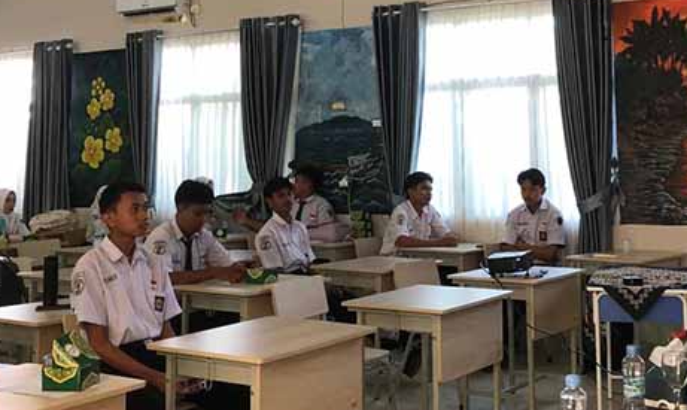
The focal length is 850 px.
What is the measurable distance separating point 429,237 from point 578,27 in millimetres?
2078

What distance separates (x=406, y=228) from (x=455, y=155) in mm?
830

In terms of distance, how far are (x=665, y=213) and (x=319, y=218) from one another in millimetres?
2974

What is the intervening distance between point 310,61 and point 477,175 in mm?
2009

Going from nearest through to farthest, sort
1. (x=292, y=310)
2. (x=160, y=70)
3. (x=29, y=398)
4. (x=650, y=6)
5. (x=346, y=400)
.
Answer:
1. (x=29, y=398)
2. (x=346, y=400)
3. (x=292, y=310)
4. (x=650, y=6)
5. (x=160, y=70)

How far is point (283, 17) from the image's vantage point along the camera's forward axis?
808 centimetres

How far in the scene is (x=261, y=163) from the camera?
8.16 meters

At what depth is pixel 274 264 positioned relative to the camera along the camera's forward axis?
6091 mm

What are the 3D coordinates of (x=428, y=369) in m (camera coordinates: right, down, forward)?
(0.51, 0.98, 5.12)

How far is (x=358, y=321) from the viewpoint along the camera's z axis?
436 centimetres

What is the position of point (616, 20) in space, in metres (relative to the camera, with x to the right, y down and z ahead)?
(2.12, -1.43, 6.40)

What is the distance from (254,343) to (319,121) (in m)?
4.72

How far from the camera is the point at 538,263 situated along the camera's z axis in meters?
6.30

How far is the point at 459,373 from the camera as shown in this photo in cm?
425

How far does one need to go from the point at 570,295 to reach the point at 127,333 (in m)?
2.83

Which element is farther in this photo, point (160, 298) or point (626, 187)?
point (626, 187)

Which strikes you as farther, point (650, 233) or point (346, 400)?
point (650, 233)

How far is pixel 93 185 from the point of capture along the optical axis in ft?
30.6

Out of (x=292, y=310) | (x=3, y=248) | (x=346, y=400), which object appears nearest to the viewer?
(x=346, y=400)

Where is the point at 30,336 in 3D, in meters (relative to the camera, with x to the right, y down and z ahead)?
(-1.49, 0.62, 4.25)

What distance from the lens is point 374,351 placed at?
4577 mm

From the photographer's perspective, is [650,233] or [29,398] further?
[650,233]

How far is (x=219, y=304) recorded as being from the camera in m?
4.94
